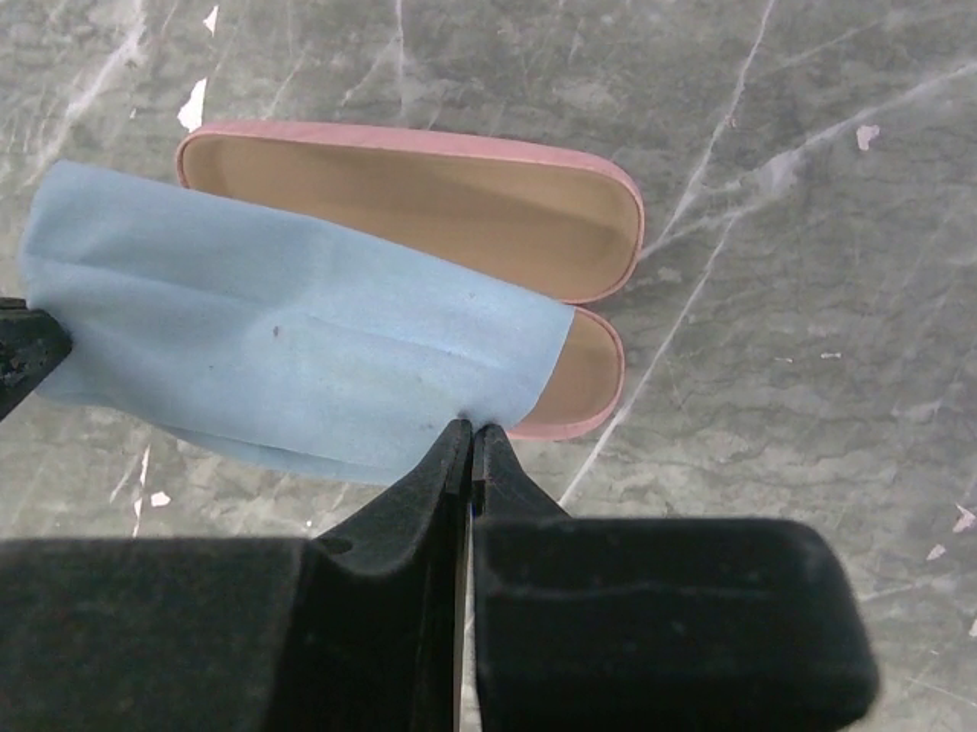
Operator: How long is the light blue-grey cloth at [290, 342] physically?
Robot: 12.9 cm
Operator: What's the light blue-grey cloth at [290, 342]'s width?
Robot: 6.6 cm
